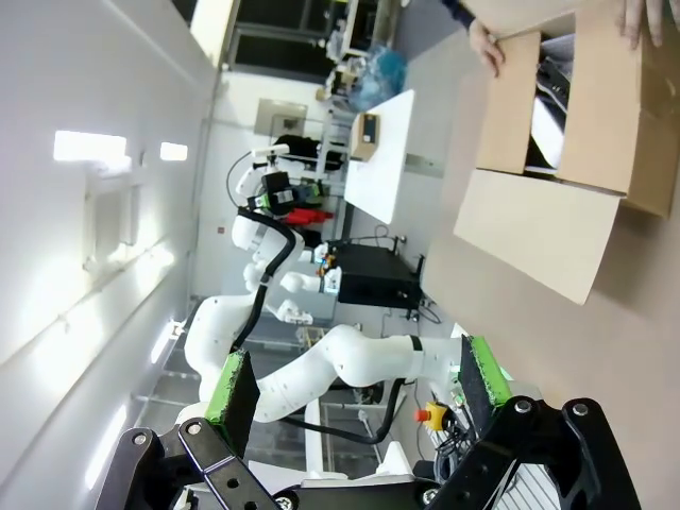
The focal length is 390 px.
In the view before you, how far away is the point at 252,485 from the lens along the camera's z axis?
77 mm

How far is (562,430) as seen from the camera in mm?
87

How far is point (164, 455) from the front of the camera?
93 millimetres

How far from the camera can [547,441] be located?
3.46 inches

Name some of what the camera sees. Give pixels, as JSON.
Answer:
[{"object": "box", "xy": [537, 227]}]

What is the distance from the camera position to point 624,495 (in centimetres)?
5.9

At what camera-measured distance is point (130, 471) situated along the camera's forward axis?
3.11 inches

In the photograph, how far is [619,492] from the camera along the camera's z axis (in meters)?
0.06

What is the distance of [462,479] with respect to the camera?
73mm
